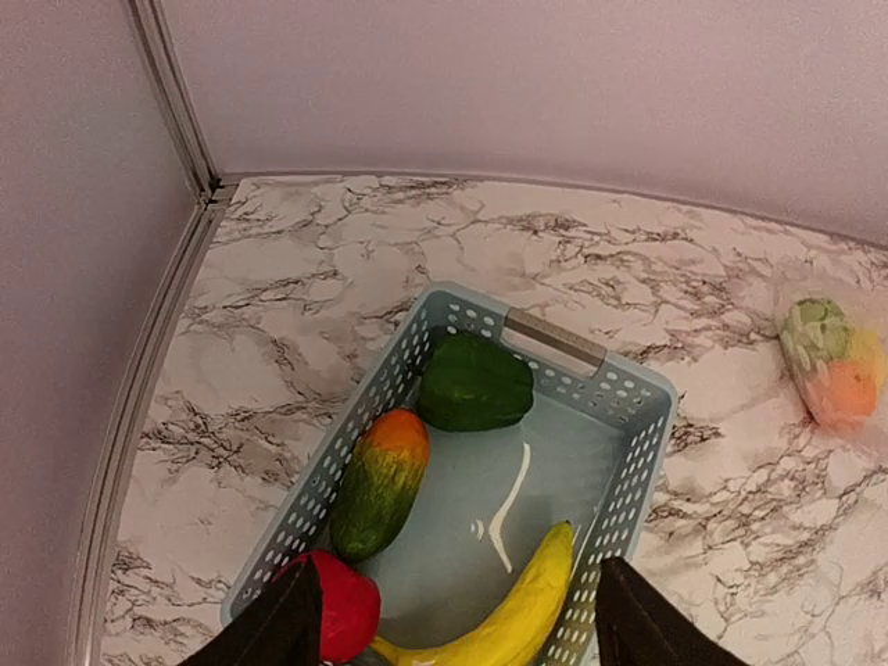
Left/right direction to push the red fruit near x=353, y=604 to the yellow banana near x=514, y=632: right.
With the red fruit near x=353, y=604 as the reference, the basket near x=580, y=461 lies to the right in the picture.
The way the basket near x=580, y=461 must go, vertically in the frame, to land at the red fruit near x=353, y=604 is down.
In this shot, the vertical image direction of the yellow banana near x=514, y=632 with respect to the basket near x=580, y=461 is down.
Pushing the yellow banana near x=514, y=632 to the basket near x=580, y=461 moves it, in depth from the camera, farther
